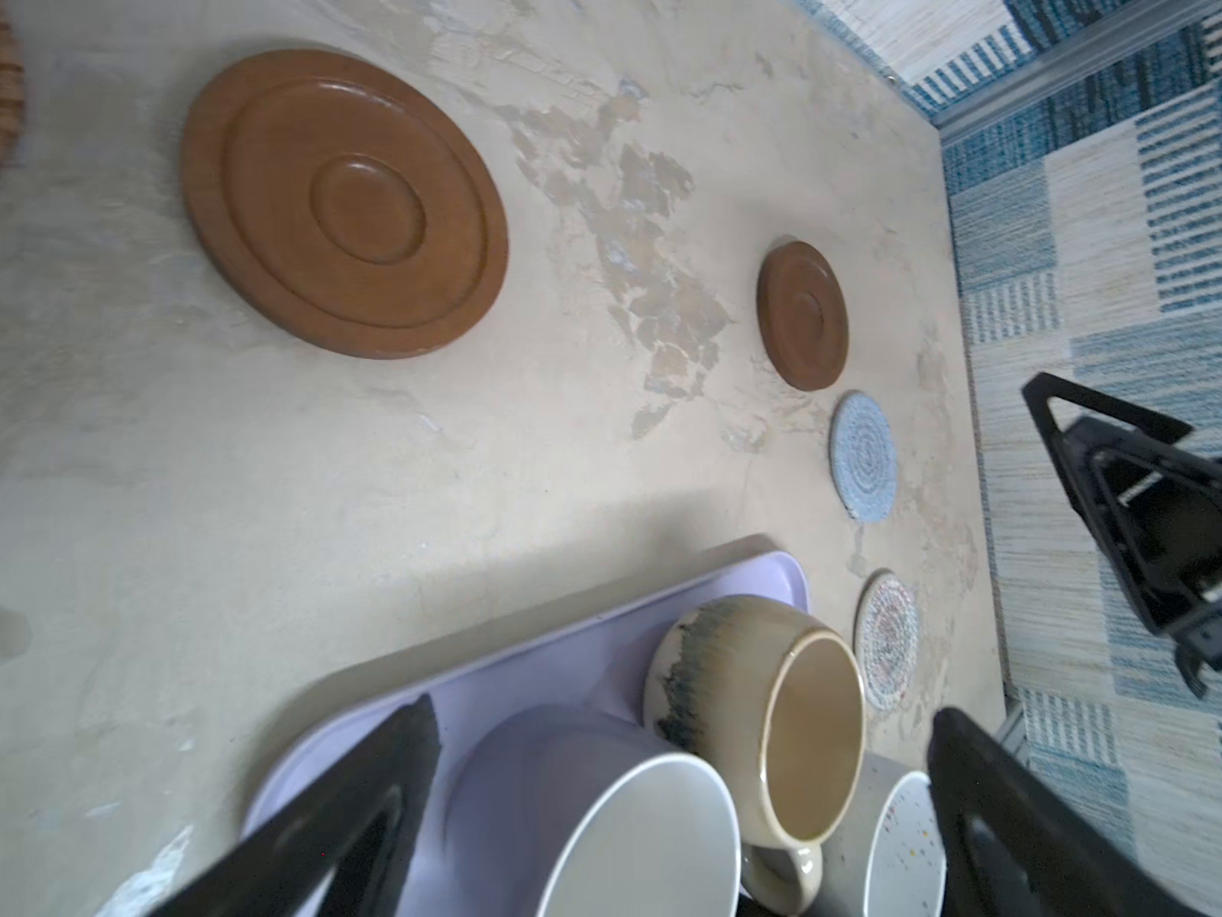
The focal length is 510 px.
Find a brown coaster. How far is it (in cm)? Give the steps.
Location: (340, 189)
Opposite edges: (246, 299), (437, 108)
Size in the image = √((437 - 246)² + (299 - 108)²) = 270 px
Real size ≈ 10.8 cm
Distance = focal length · real size / size in the image = 510 · 10.8 / 270 = 20.4 cm
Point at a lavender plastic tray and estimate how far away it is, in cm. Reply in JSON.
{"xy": [584, 663], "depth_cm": 25.4}
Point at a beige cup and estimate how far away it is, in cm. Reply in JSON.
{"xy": [752, 689], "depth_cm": 21.3}
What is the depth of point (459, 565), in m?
0.221
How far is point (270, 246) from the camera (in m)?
0.180
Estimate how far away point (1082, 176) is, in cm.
60.4
